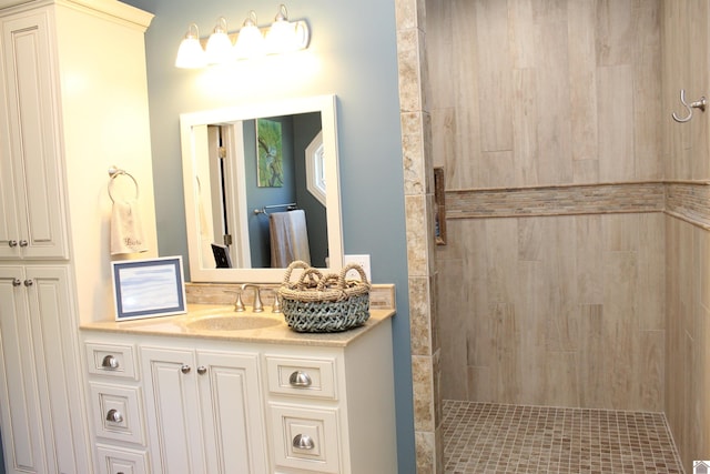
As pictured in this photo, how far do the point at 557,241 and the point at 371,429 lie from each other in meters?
1.80

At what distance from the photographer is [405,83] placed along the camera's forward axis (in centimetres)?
248

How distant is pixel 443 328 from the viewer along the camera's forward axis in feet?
12.7

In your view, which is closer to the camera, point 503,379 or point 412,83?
point 412,83

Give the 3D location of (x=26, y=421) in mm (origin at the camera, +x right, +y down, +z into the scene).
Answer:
(-1457, 816, 2791)

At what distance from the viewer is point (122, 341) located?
8.33 ft

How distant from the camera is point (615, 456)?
301 centimetres

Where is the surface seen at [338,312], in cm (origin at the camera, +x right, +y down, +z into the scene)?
(-6, 27, 223)

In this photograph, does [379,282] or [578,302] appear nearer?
[379,282]

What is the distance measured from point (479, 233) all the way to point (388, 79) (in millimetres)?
1513

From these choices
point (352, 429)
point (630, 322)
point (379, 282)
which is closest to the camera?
point (352, 429)

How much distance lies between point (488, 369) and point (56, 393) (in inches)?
93.0

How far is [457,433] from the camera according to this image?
11.1 feet

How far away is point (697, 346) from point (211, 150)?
7.23 ft

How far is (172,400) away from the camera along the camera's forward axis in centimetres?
245

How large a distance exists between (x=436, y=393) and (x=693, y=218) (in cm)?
125

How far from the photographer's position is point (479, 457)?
308 cm

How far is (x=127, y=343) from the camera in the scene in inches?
99.6

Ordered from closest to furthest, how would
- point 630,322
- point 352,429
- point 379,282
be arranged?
point 352,429 < point 379,282 < point 630,322

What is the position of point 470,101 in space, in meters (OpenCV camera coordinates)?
(0.68, -0.79, 3.70)

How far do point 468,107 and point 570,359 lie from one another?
1.57 metres

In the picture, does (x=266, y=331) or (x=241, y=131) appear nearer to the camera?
(x=266, y=331)

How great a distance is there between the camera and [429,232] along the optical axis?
99.4 inches
